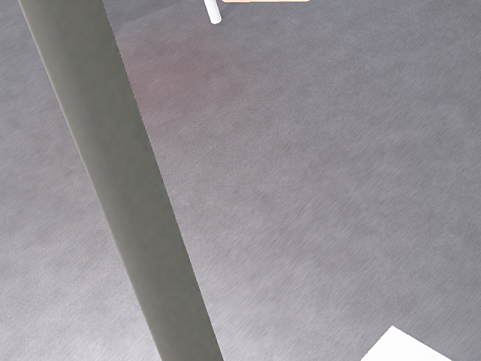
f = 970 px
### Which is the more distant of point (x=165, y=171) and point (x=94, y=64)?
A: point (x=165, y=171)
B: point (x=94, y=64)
A

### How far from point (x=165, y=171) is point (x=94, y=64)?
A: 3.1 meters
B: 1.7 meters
B

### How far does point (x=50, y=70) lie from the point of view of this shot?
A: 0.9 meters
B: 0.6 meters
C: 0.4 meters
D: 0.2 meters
B

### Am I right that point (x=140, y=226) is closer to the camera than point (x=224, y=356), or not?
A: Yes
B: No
A

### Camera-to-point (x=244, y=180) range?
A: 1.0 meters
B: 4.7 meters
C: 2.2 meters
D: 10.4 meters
C

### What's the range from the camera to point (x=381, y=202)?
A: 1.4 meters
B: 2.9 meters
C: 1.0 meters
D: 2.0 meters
D

